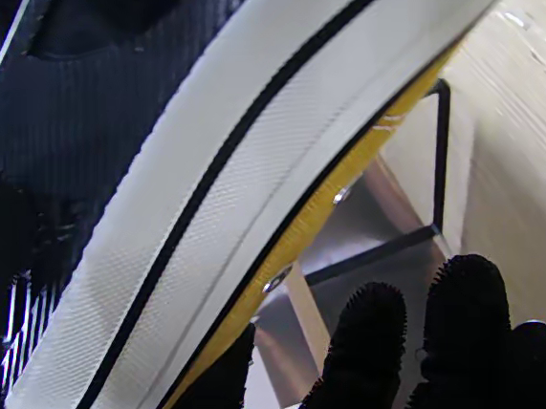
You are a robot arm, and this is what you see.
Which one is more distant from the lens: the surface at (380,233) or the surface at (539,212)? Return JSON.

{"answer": "surface at (380,233)"}

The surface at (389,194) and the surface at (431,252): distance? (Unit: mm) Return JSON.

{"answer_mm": 92}

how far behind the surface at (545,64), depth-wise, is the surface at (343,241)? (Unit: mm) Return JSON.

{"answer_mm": 325}

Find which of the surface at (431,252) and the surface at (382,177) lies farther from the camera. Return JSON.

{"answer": "surface at (382,177)"}

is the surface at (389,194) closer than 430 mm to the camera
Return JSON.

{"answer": false}

